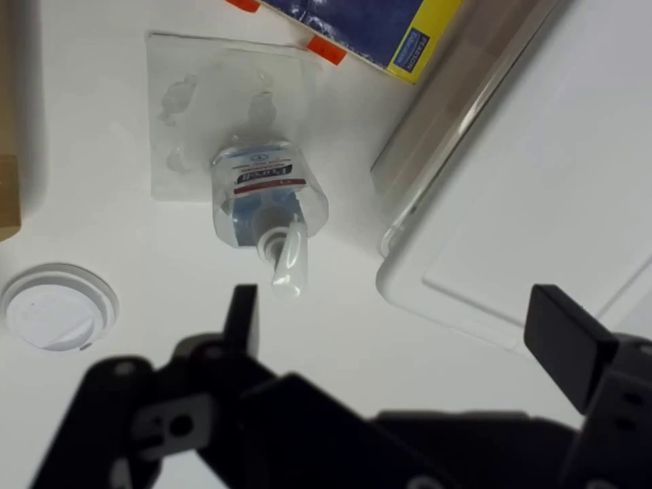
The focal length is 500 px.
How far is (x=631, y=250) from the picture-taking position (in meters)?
0.366

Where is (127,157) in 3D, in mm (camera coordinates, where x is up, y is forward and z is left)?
(67, 374, 152)

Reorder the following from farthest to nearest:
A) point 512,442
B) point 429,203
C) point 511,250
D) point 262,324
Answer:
point 262,324, point 511,250, point 429,203, point 512,442

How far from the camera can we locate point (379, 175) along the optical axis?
39.7 centimetres

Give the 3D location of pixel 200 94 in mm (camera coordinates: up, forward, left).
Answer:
(111, 363, 93)

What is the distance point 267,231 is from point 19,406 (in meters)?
0.365

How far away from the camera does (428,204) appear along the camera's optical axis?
0.316m

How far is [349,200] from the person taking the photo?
0.435 metres

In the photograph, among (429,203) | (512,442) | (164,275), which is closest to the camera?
(512,442)

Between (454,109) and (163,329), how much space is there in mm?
316

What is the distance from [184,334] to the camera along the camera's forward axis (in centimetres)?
46.8

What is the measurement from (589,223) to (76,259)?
0.391 meters

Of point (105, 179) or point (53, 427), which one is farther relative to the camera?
point (53, 427)

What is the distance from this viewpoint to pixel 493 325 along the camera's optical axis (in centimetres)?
36.8

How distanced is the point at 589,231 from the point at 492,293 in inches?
3.02

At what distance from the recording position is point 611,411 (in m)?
0.091

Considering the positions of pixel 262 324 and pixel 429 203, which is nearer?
pixel 429 203

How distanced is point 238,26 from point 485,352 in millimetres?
421

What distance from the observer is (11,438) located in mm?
487

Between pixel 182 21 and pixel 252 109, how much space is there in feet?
0.251

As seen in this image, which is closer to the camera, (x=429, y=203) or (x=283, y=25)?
(x=429, y=203)

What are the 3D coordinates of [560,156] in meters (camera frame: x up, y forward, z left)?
(0.054, 0.317, -0.144)

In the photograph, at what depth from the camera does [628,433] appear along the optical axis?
0.085 metres
